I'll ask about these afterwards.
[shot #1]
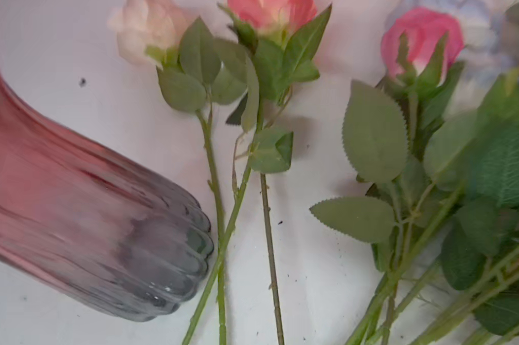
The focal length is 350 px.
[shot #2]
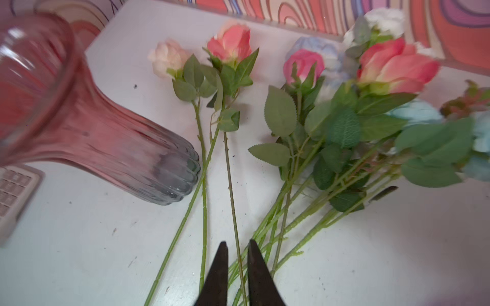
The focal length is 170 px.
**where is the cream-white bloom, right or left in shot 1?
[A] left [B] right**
A

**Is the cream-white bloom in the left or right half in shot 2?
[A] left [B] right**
A

